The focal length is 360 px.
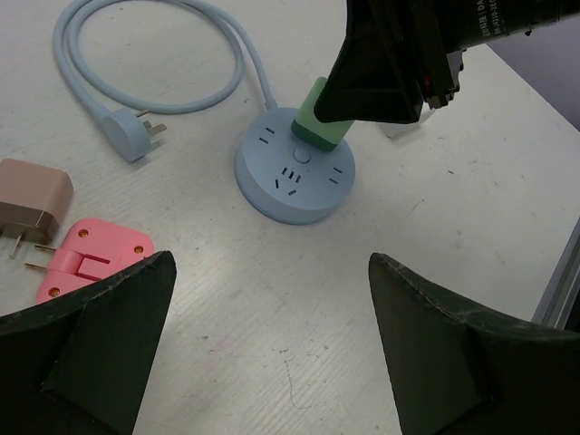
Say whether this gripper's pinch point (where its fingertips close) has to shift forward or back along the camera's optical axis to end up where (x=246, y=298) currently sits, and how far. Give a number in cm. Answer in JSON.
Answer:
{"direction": "forward", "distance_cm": 11.4}

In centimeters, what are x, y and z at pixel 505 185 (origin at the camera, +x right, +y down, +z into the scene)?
(26.1, -4.2, 41.4)

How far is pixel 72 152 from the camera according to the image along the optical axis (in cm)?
26.5

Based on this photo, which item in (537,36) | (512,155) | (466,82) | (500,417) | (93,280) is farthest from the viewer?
(537,36)

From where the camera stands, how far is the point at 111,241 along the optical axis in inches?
9.17

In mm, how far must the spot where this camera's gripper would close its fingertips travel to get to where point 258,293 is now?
125

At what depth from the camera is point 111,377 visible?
9.8 centimetres

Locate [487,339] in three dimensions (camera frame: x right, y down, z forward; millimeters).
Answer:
(36, 21, 62)

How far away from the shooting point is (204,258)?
26.5 cm

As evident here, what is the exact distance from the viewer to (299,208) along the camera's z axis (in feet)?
0.909

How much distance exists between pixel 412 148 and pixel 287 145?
16.7cm

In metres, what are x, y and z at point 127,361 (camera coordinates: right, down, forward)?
(-0.047, 0.043, 0.108)

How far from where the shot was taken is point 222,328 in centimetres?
24.9

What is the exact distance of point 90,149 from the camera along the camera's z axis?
270 mm

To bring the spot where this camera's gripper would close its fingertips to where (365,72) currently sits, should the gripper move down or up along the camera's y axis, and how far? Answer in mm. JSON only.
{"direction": "up", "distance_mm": 108}

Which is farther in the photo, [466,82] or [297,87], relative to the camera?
[466,82]

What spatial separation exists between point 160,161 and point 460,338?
0.862 ft

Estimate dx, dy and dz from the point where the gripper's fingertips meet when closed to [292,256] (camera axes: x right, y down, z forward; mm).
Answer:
(13, 12, 140)

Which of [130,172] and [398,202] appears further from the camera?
[398,202]

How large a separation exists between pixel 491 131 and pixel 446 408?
0.462 metres

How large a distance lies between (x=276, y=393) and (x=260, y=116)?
21.6 centimetres

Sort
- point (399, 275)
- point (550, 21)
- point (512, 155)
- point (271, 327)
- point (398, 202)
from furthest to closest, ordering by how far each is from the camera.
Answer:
point (512, 155), point (398, 202), point (271, 327), point (550, 21), point (399, 275)

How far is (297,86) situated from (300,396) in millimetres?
289

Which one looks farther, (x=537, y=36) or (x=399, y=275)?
(x=537, y=36)

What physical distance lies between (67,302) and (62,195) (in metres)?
0.171

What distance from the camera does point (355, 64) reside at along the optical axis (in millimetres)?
217

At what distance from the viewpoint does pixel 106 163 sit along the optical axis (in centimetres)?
27.0
